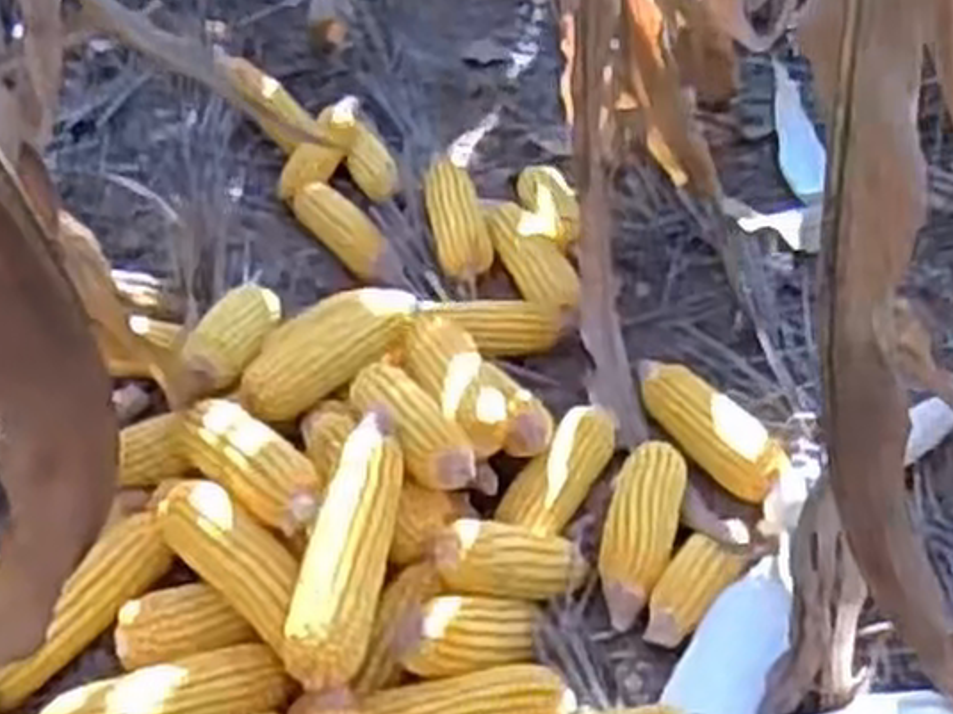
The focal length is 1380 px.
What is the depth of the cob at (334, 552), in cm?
96.4
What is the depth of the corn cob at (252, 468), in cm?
104.0
